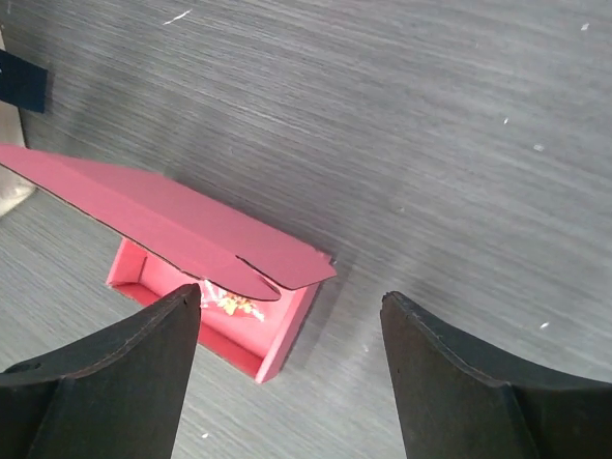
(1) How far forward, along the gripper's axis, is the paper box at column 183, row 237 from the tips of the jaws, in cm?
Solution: approx. 2.0 cm
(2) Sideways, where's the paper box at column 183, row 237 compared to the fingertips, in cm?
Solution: left: 4.0 cm
